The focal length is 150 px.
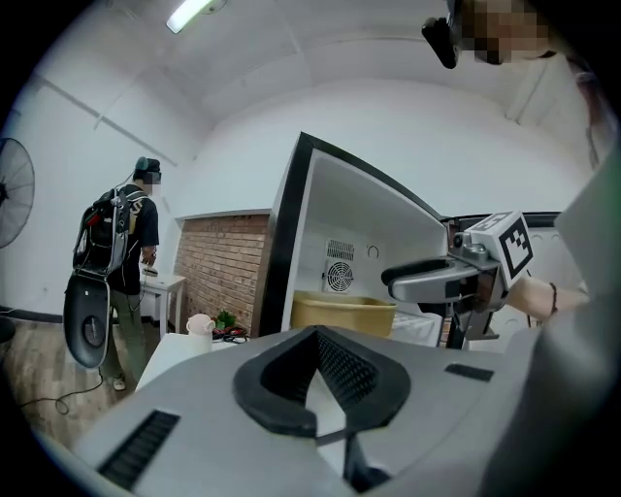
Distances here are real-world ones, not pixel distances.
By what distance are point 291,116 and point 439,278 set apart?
5.221 ft

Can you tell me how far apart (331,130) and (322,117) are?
0.212 m

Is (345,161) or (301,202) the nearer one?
(301,202)

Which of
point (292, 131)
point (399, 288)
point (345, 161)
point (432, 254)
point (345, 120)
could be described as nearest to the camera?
point (399, 288)

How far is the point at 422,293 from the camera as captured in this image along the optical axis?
13.4 centimetres

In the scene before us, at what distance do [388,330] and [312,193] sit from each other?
0.827ft

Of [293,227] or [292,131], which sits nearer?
[293,227]

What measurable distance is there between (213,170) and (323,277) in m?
1.666

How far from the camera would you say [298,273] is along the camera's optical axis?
351 mm

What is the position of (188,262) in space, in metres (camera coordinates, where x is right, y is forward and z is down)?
(-1.343, 1.331, 0.154)

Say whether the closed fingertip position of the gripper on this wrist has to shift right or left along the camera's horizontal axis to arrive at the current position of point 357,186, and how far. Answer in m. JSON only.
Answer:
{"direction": "right", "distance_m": 0.065}

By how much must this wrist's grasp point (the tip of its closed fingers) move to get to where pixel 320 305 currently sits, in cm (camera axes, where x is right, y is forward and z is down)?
(0.3, 5.4, 1.3)

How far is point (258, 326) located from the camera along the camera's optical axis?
12.9cm

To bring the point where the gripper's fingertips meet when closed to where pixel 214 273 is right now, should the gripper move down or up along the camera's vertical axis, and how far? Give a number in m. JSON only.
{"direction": "down", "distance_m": 0.163}

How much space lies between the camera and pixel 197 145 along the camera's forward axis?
1554 millimetres

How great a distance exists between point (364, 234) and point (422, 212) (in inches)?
7.40

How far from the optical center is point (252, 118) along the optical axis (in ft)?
4.265

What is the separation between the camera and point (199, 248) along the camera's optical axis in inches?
51.05

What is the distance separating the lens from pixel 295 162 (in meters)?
0.154

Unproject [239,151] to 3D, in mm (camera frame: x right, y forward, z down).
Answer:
(-702, 1194, -947)

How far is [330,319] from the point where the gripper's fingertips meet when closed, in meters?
0.065

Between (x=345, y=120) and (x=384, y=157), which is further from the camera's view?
(x=345, y=120)

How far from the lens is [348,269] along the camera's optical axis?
40.2cm

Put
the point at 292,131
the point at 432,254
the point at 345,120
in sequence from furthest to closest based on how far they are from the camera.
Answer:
the point at 292,131 → the point at 345,120 → the point at 432,254

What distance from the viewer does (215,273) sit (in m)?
1.135

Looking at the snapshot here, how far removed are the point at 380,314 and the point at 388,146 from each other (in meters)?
0.984

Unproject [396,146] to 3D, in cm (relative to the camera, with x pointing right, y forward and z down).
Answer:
(52.2, 71.4, -62.9)
